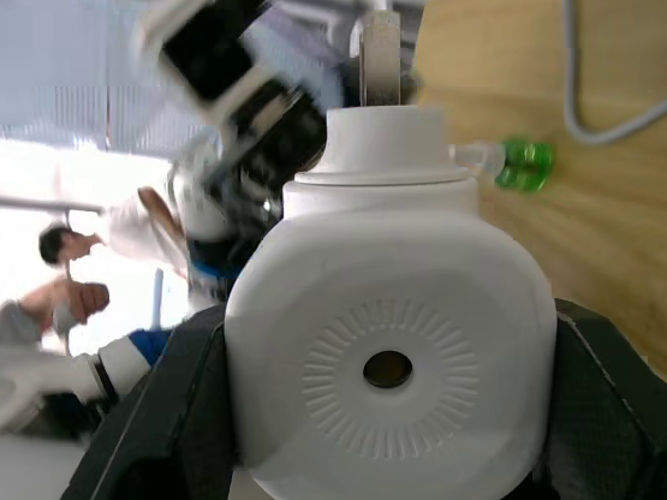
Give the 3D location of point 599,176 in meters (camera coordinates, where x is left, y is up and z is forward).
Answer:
(-0.183, 0.051, 0.321)

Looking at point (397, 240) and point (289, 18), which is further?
point (289, 18)

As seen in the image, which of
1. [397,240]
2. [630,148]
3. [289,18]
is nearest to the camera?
[397,240]

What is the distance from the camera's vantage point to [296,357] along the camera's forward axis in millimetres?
77

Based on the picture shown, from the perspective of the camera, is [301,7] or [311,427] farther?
[301,7]

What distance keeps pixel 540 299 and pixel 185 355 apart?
0.06m

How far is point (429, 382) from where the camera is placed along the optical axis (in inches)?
3.13

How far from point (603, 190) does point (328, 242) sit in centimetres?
30.7

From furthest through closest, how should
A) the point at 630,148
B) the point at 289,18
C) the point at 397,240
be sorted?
the point at 289,18
the point at 630,148
the point at 397,240

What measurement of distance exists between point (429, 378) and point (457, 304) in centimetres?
1.4

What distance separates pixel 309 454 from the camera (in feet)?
0.27

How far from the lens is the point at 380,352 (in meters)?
0.08

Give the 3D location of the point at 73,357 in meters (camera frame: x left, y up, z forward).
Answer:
(0.213, -0.088, 0.384)

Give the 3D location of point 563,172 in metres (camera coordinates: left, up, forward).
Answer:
(-0.174, 0.059, 0.353)

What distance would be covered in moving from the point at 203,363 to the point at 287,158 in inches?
7.37

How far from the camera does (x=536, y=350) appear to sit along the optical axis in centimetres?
7.7

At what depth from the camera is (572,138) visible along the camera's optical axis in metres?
0.34

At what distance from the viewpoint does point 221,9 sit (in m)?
0.23

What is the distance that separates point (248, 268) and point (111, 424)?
30mm

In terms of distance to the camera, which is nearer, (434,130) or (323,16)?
(434,130)

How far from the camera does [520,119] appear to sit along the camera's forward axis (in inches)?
15.83

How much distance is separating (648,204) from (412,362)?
27.7 cm

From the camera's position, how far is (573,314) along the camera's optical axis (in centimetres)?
8.1
